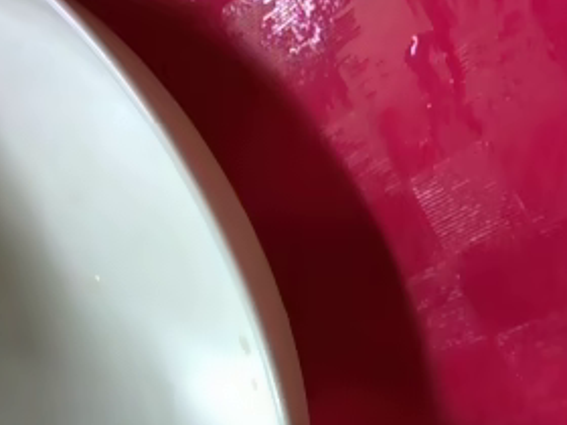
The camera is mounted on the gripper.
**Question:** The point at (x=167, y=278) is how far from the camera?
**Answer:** approx. 11.1 cm

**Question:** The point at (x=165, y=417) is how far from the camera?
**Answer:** approx. 11.9 cm

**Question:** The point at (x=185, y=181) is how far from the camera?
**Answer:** approx. 9.8 cm

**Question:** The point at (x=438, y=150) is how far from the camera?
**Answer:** approx. 8.9 cm

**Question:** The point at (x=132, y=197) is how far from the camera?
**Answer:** approx. 11.0 cm

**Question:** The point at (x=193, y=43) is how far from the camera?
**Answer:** approx. 10.4 cm

